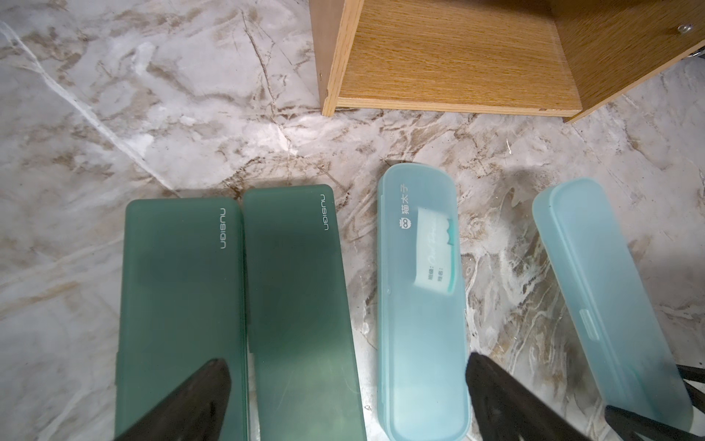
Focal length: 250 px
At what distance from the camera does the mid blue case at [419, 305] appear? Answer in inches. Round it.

Approximately 8 in

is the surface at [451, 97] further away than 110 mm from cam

Yes

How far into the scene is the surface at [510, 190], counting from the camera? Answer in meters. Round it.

Approximately 0.27 m

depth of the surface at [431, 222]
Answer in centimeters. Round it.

Approximately 22 cm

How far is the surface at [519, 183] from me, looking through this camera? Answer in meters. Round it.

Approximately 0.27 m

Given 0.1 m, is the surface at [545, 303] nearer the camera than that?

No

